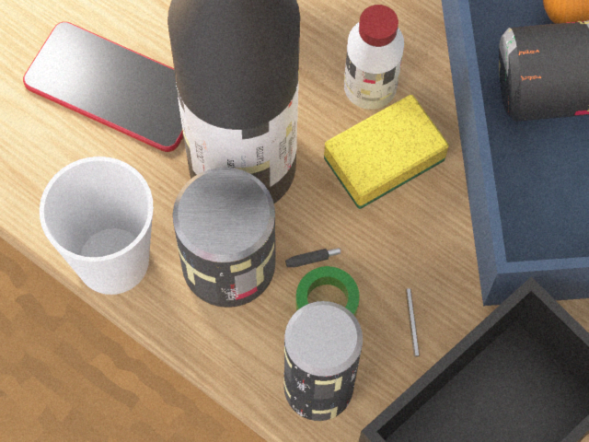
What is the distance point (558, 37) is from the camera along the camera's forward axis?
3.551 feet

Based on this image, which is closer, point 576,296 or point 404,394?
point 404,394

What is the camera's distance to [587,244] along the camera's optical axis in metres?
1.105

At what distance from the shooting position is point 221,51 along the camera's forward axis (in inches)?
34.91

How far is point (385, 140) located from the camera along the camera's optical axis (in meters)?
1.108

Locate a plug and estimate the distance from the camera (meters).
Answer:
(311, 257), 1.092 meters

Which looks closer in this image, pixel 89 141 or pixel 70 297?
pixel 89 141

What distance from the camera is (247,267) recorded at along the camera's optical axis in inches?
39.67

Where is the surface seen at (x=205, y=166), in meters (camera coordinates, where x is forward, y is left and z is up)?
(1.048, 0.067, 0.041)

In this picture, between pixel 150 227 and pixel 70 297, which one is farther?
pixel 70 297

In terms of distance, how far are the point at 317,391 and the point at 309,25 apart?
35.6 centimetres

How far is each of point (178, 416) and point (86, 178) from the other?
834 mm

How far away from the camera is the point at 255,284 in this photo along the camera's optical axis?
1053mm

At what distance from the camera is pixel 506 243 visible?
43.48 inches

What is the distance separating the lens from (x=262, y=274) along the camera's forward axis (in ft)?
3.435

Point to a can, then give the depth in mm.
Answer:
(225,236), 989 mm

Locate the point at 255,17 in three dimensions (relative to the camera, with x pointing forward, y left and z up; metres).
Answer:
(0.875, 0.025, 0.129)

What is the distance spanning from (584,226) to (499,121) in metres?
0.113

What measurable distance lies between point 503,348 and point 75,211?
0.346 meters
